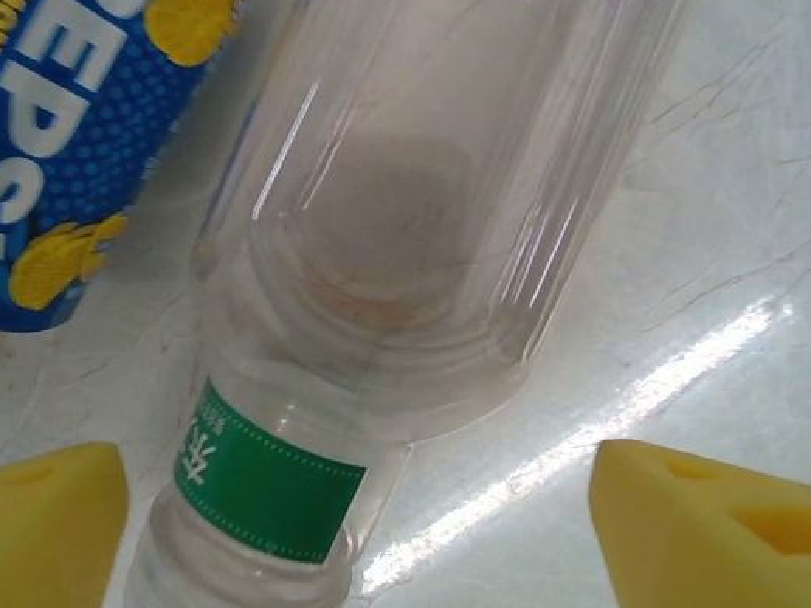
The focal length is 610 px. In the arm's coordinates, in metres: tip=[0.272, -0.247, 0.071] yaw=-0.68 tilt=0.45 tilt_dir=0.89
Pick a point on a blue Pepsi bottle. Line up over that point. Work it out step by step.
Blue Pepsi bottle: at (22, 103)
Going straight down, the gripper lands at: (357, 464)
Offset right in the image ≈ -0.048 m
Offset up in the image ≈ 0.056 m
Image right, in the arm's axes = (cos(yaw), sin(yaw)) = (cos(-0.68), sin(-0.68)) = (0.778, -0.629)
Image up, in the arm's axes = (-sin(yaw), cos(yaw)) = (0.629, 0.778)
Move = offset right × image right + offset up × image up = -0.048 × (0.778, -0.629) + 0.056 × (0.629, 0.778) = (-0.002, 0.074) m
Target = tip + move = (0.272, -0.247) + (-0.002, 0.074) = (0.270, -0.173) m
Distance to move = √((-0.002)² + 0.074²) = 0.074 m
Lined up before the move (within 0.02 m)? 0.074 ≥ 0.02, so no
